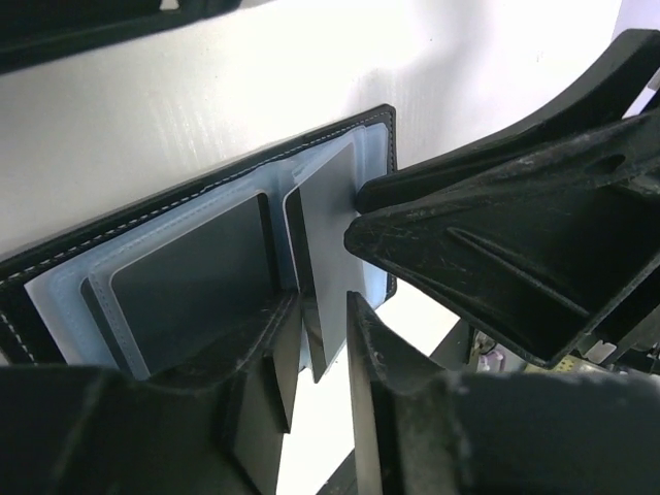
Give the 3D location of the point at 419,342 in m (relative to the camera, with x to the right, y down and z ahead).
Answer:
(0.064, 0.069, 0.303)

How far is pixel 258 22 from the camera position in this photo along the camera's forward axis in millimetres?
116

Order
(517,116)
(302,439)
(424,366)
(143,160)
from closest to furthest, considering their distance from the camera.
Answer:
(424,366) < (143,160) < (302,439) < (517,116)

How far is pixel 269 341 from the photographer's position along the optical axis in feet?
0.302

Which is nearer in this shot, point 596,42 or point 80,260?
point 80,260

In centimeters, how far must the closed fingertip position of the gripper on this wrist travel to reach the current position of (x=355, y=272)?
4.0

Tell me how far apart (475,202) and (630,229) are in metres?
0.044

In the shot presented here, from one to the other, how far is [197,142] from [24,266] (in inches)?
2.05

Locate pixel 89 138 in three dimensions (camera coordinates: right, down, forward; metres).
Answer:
(-0.057, -0.026, 0.093)

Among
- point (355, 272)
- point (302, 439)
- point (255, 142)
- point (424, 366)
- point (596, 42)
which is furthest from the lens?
point (596, 42)

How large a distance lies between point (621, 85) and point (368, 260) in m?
0.108

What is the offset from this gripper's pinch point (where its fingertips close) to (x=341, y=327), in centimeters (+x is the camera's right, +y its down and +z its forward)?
(0.8, 1.9, 4.0)

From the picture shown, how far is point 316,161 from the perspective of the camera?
0.144 meters

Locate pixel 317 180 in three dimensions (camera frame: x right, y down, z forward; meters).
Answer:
(-0.006, -0.025, 0.146)

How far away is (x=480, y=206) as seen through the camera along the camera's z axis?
0.417 feet

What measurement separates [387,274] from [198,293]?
0.114 meters

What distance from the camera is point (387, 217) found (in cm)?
13.7

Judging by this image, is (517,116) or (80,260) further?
(517,116)

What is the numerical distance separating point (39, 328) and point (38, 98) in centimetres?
5.0

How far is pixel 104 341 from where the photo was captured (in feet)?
0.329

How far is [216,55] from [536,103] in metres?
0.322

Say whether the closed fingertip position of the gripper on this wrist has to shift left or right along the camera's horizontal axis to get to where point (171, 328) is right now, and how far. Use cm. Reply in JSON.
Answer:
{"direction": "left", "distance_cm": 4.2}

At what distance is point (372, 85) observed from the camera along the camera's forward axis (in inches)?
6.49

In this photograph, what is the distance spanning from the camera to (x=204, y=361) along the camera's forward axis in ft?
0.261

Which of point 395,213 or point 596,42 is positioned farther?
point 596,42

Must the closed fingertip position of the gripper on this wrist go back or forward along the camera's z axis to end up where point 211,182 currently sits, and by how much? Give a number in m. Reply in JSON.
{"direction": "back", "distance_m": 0.031}

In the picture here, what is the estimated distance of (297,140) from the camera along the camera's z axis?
14.0 cm
